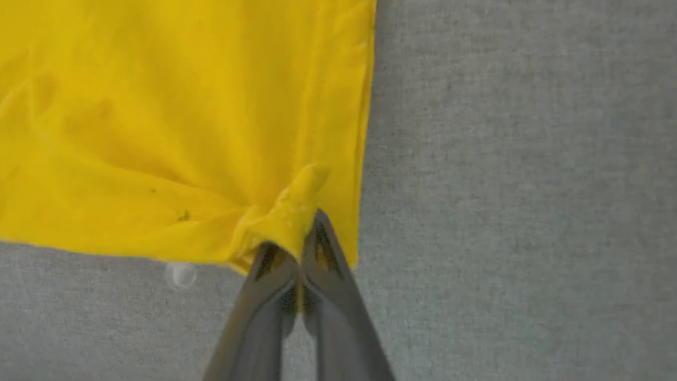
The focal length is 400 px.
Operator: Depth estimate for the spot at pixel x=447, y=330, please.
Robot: about 14.4 centimeters
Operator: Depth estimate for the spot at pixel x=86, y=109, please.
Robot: about 13.8 centimeters
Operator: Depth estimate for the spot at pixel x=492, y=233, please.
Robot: about 13.4 centimeters
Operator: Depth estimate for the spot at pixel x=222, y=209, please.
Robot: about 13.5 centimeters
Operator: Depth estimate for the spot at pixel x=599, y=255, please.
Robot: about 13.1 centimeters
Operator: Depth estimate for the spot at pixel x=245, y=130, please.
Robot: about 13.1 centimeters
